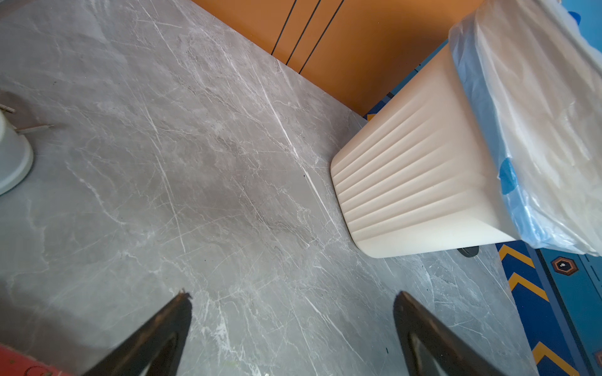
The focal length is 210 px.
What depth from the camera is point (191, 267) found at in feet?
0.778

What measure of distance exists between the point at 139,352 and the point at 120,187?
22.6cm

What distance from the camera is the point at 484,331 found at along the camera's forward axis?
0.458m

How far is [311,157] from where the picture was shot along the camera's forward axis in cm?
39.8

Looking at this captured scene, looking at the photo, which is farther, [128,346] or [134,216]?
[134,216]

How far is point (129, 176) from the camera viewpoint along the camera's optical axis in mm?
241

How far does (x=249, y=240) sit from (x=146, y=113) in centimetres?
20.6

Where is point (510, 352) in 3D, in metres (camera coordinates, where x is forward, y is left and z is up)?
(0.475, -0.489, -0.353)

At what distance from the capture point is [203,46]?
372 millimetres

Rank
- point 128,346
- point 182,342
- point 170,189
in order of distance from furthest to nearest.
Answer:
1. point 170,189
2. point 182,342
3. point 128,346

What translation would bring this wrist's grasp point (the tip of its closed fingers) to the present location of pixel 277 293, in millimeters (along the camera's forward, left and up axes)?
(178, 20, -81)

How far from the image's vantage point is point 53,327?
17.4cm

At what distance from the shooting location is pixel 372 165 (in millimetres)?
312

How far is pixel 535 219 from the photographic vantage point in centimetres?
17.3

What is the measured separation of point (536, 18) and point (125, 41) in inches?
17.86

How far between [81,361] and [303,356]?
0.214 metres

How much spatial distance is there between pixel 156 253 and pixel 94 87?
208 mm

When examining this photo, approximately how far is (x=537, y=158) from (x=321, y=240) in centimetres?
24.8

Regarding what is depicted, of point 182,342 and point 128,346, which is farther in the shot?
point 182,342

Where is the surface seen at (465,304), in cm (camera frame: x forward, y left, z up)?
(46.0, -37.4, -24.5)

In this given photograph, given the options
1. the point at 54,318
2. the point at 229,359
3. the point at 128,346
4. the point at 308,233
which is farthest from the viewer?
the point at 308,233

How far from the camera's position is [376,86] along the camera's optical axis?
0.497 m

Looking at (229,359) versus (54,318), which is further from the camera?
(229,359)

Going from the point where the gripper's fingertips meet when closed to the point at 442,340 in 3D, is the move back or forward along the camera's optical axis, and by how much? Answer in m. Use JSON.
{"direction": "back", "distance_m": 0.027}

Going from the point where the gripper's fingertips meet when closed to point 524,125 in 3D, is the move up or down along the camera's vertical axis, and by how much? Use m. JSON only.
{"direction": "up", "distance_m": 0.094}

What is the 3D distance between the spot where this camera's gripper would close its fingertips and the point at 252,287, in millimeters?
186

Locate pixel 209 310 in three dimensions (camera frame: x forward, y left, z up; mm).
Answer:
(230, 92, -128)
